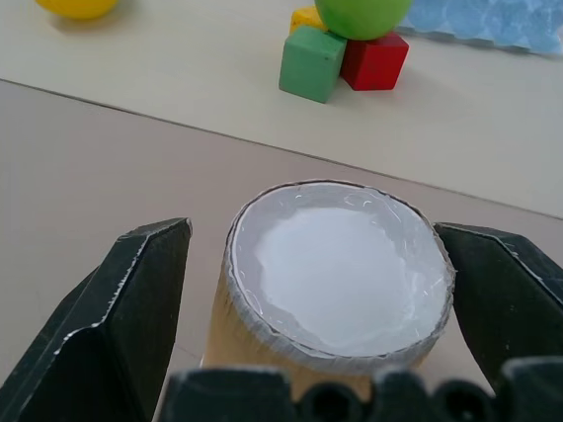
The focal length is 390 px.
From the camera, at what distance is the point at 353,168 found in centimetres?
27.4

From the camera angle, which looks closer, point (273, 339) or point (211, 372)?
point (211, 372)

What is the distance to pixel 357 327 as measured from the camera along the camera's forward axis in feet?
0.256

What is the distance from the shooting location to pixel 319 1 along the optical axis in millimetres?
298

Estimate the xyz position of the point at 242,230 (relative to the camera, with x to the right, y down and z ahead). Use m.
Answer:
(-0.009, 0.005, 0.092)

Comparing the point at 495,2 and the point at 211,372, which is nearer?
the point at 211,372

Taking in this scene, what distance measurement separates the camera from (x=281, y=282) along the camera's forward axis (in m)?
0.083

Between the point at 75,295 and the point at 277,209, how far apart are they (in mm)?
49

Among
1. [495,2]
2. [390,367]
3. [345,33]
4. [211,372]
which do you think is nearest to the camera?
[211,372]

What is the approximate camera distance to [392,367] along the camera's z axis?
74 mm

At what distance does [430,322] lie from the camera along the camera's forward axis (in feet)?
0.261

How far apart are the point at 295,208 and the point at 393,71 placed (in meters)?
0.275

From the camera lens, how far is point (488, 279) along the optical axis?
0.076m

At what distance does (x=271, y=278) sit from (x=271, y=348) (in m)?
0.015

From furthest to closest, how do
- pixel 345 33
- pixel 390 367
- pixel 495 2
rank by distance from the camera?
1. pixel 495 2
2. pixel 345 33
3. pixel 390 367

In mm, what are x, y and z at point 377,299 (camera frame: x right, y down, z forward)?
(21, 19, 83)

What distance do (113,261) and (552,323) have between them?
7.4 centimetres

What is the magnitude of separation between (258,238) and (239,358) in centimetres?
2.7

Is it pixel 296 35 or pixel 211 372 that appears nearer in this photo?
pixel 211 372

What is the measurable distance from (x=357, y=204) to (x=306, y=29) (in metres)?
0.254

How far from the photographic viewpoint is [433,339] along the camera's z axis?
0.259 feet

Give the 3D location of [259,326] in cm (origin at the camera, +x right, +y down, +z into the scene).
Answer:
(-0.4, 2.3, 7.7)

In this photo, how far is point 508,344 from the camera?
0.071 meters
